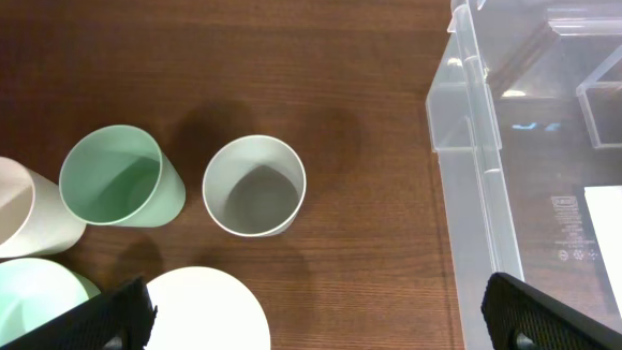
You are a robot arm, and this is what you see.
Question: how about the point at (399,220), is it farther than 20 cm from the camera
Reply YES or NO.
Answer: YES.

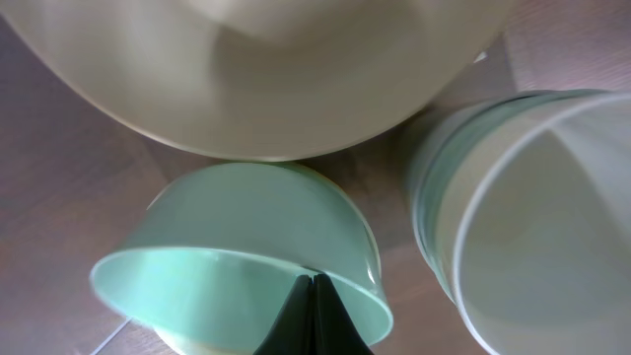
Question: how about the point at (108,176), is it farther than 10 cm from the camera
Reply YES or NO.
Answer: YES.

